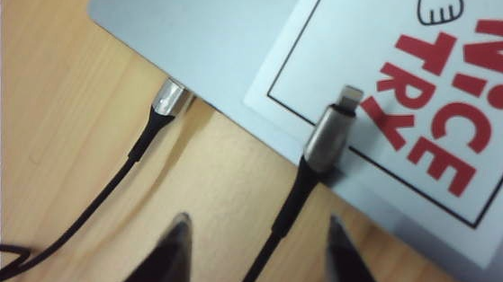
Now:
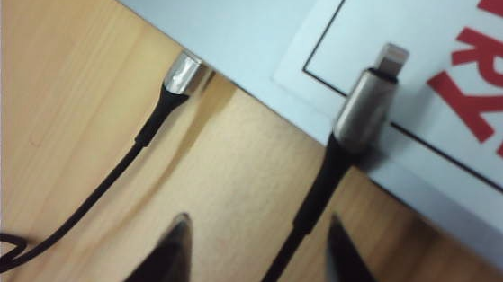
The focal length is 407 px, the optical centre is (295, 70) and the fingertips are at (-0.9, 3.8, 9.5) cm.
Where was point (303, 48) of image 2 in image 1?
[267, 77]
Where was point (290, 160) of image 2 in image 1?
[260, 169]
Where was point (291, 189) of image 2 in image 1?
[262, 193]
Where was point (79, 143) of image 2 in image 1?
[77, 159]
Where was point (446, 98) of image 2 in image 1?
[372, 117]
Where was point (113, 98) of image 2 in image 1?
[107, 118]
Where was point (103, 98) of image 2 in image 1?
[97, 118]
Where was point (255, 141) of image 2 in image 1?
[231, 154]
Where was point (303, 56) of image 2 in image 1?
[267, 83]
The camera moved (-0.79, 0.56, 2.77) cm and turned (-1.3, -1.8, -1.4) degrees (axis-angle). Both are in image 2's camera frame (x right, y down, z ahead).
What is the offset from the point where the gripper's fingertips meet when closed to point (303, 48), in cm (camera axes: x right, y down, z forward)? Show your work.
Same point in image 1: (267, 77)
Lens distortion: small
Without the rotation = (267, 77) rotated by (1.3, 1.8, 1.4) degrees = (280, 67)
Disparity in x = 280 - 303 = -23 px
Pixels from centre = 280 - 295 = -15 px
Depth = (focal length · move right - pixels from centre · move ahead) / disparity = (407 · (-0.79) - (-15) · 2.77) / (-23) = (-321.53 - (-41.55)) / (-23) = -279.98 / (-23) = 12.2 cm
Right of the camera = (x - centre x) · depth / focal length = (303 - 295) · 12.2 / 407 = 0.2 cm
Down from the camera = (y - centre y) · depth / focal length = (48 - 70) · 12.2 / 407 = -0.7 cm
Offset = (right, down, depth) - fingertips = (0.2, -0.7, 12.2) - (-0.9, 3.8, 9.5) = (1.1, -4.5, 2.7) cm
Between the fingers? no
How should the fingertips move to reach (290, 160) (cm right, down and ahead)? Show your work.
Same point in image 1: (260, 169)
Lens distortion: small
Without the rotation = (260, 169) rotated by (1.3, 1.8, 1.4) degrees = (271, 158)
Disparity in x = 271 - 290 = -19 px
Pixels from centre = 271 - 295 = -24 px
Depth = (focal length · move right - pixels from centre · move ahead) / disparity = (407 · (-0.79) - (-24) · 2.77) / (-19) = (-321.53 - (-66.48)) / (-19) = -255.05 / (-19) = 13.4 cm
Right of the camera = (x - centre x) · depth / focal length = (290 - 295) · 13.4 / 407 = -0.2 cm
Down from the camera = (y - centre y) · depth / focal length = (160 - 70) · 13.4 / 407 = 3.0 cm
Offset = (right, down, depth) - fingertips = (-0.2, 3.0, 13.4) - (-0.9, 3.8, 9.5) = (0.7, -0.8, 3.9) cm
Between the fingers? no
